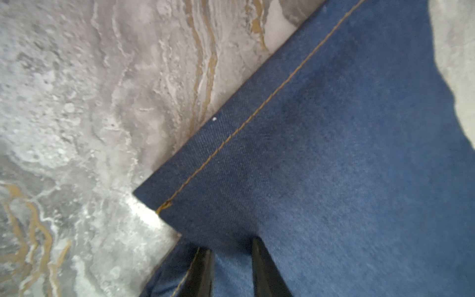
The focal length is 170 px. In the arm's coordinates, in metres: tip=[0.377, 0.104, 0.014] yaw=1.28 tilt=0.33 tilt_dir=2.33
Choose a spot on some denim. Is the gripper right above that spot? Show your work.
Denim: at (330, 164)
Spot straight below the gripper: (230, 247)
Offset right in the image ≈ 0.058 m
Offset up in the image ≈ 0.043 m
Image right, in the arm's axes = (cos(yaw), sin(yaw)) = (cos(1.28), sin(1.28)) = (0.287, 0.958)
Image up, in the arm's axes = (-sin(yaw), cos(yaw)) = (-0.958, 0.287)
Move = offset right * image right + offset up * image up = 0.058 * (0.287, 0.958) + 0.043 * (-0.958, 0.287) = (-0.025, 0.068) m
Goal = tip + move = (0.377, 0.104) + (-0.025, 0.068) = (0.352, 0.172) m
Distance to move = sqrt((-0.025)^2 + 0.068^2) = 0.072 m
Lined up (within 0.02 m)? 0.072 >= 0.02, so no
